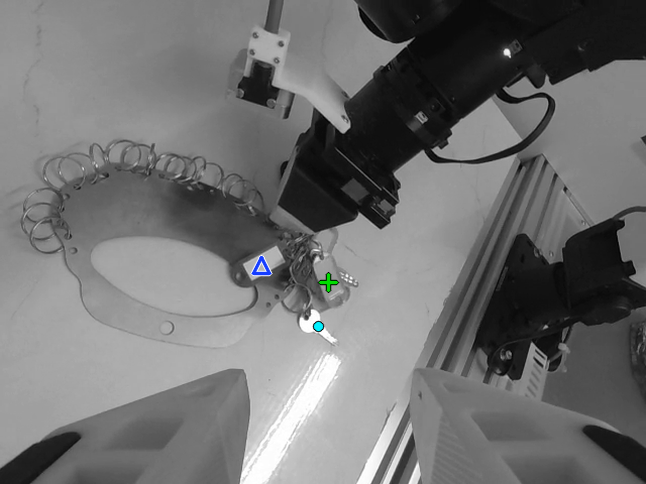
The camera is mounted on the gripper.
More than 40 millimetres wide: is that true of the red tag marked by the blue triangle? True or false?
False

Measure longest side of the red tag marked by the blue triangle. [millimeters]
51 millimetres

